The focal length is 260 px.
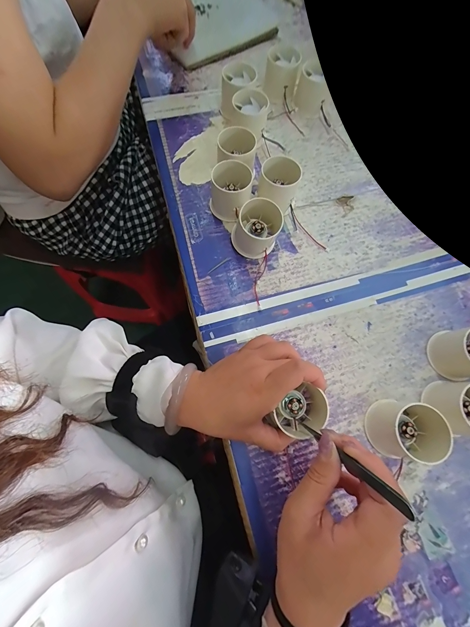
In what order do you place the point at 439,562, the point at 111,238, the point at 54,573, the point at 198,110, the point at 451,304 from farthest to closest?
1. the point at 111,238
2. the point at 198,110
3. the point at 451,304
4. the point at 439,562
5. the point at 54,573

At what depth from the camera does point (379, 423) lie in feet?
0.904

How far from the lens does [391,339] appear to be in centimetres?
30.6

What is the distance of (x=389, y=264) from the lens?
1.097 ft

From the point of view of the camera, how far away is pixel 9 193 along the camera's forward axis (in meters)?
0.409

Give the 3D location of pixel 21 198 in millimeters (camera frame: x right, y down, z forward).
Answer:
(-349, -187, 420)

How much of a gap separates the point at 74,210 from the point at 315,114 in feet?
1.439

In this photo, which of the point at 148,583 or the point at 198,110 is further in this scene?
the point at 198,110

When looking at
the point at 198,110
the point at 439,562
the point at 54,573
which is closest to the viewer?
the point at 54,573

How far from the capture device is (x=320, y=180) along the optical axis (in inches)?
14.86

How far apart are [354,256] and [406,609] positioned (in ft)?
1.168

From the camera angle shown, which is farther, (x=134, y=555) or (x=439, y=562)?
(x=439, y=562)

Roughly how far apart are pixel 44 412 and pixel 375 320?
0.338 m

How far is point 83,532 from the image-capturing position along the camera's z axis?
0.167 meters

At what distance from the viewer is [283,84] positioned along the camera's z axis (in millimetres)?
404

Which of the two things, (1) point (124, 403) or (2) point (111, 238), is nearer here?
(1) point (124, 403)

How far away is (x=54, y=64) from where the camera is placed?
337 mm

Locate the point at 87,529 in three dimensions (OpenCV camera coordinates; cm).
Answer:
(-9.7, 14.3, 17.0)

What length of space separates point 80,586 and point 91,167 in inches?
16.10

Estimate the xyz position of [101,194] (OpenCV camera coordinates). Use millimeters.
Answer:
(-240, -214, 461)

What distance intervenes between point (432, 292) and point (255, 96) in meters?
0.358

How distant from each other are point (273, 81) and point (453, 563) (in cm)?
63.8

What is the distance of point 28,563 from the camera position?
14.1cm
